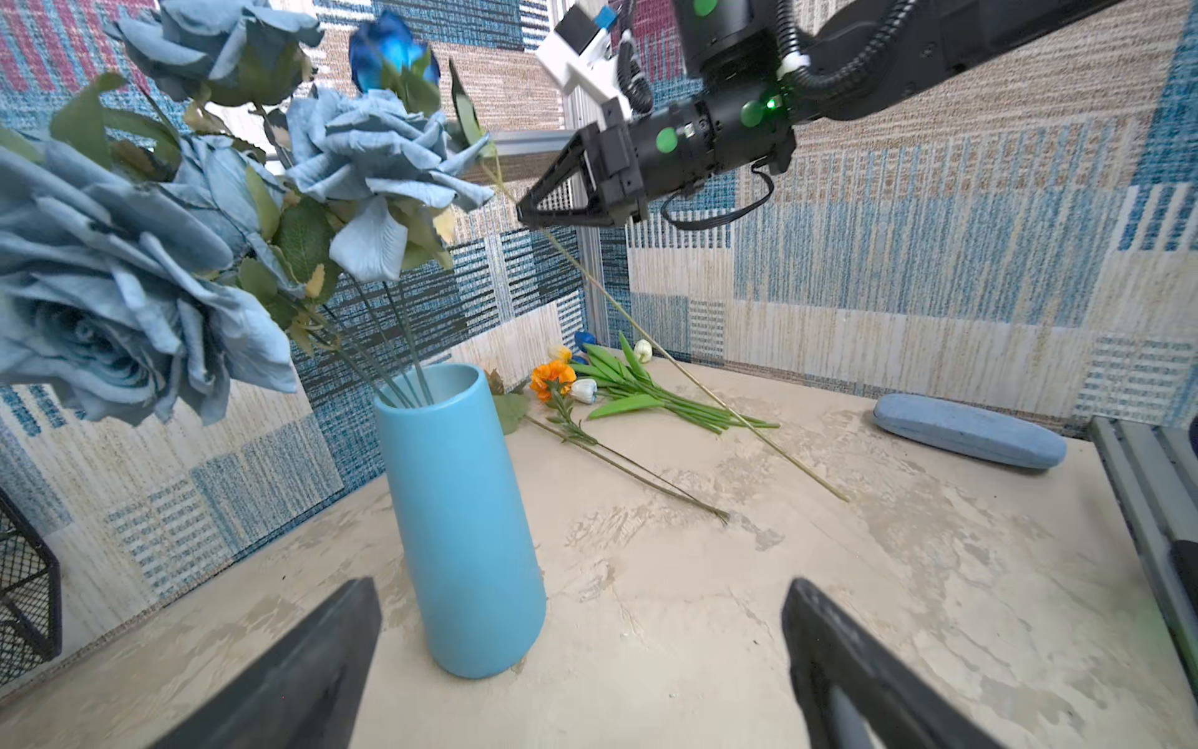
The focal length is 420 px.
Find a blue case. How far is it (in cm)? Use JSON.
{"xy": [967, 430], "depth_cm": 45.7}
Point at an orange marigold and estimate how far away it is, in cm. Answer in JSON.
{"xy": [551, 372], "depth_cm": 69.4}
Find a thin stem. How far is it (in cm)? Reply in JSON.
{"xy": [696, 383], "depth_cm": 69.3}
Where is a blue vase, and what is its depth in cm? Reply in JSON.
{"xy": [451, 477], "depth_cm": 26.5}
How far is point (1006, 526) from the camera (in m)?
0.382
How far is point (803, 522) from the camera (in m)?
0.417
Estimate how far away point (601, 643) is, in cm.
33.7
